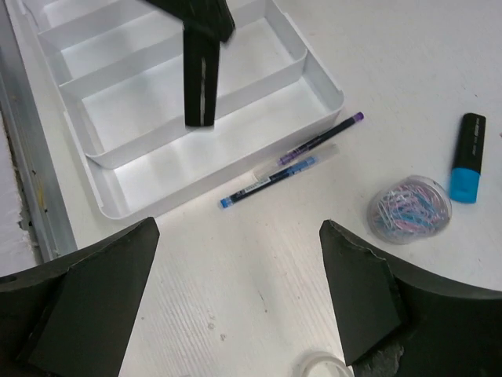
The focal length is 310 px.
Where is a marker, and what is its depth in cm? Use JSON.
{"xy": [316, 159], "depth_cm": 33.8}
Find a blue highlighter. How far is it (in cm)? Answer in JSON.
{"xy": [466, 170], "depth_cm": 31.9}
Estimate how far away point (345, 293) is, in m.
0.114
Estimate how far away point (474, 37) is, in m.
0.382
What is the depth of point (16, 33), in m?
0.399
